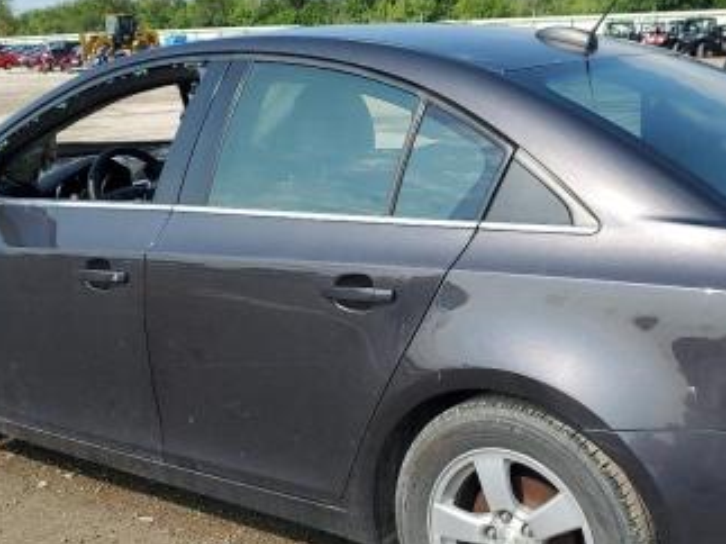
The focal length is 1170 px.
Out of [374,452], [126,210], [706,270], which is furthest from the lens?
[126,210]

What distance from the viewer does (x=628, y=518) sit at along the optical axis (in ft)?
8.98

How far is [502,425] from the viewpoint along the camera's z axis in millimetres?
2867

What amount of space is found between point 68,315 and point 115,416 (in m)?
0.36

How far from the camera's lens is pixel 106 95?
13.2 ft

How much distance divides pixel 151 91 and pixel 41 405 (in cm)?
117

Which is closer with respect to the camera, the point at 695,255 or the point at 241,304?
the point at 695,255

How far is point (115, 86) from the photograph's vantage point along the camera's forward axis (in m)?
4.00

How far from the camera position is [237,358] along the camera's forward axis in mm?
3402

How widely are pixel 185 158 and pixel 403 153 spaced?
0.81m

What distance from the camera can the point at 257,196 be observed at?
11.4 feet

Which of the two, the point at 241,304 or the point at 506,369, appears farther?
the point at 241,304

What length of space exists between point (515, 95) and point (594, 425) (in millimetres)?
910

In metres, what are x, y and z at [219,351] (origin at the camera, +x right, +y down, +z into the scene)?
(-0.42, 0.23, 3.44)

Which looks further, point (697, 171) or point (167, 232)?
point (167, 232)

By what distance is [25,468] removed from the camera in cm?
471

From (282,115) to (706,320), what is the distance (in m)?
1.50

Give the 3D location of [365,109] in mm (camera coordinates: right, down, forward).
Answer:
(7, -467, 3376)

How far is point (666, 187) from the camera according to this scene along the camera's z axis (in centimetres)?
279

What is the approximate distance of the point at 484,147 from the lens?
305 cm

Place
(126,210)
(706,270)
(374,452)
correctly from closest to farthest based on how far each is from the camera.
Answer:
1. (706,270)
2. (374,452)
3. (126,210)

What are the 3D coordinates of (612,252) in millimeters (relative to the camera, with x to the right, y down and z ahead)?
(589, -45, 2749)

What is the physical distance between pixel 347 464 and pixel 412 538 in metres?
0.27
